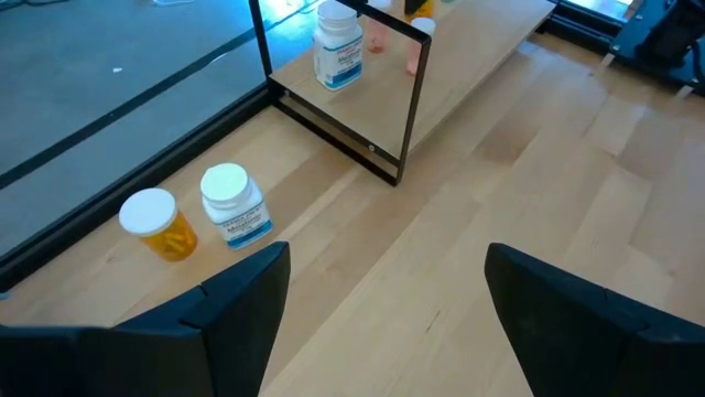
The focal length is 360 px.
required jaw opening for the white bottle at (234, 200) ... 4.7 centimetres.
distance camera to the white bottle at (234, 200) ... 29.3 centimetres.
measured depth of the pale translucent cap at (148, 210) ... 29.8 centimetres.
